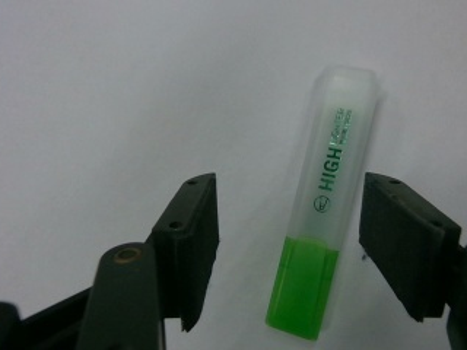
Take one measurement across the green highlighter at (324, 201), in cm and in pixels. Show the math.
Actual size ≈ 2.5 cm
Endpoints: (296, 196), (351, 207)
Size in pixels = √((351 - 296)² + (207 - 196)²) = 56 px
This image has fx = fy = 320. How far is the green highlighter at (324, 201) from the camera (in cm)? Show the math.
Distance = focal length · actual size / size in pixels = 320 · 2.5 / 56 = 14.3 cm
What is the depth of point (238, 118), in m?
0.166
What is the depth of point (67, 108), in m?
0.189
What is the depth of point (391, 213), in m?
0.086
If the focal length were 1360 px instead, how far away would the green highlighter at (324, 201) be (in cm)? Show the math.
Distance = focal length · actual size / size in pixels = 1360 · 2.5 / 56 = 60.7 cm
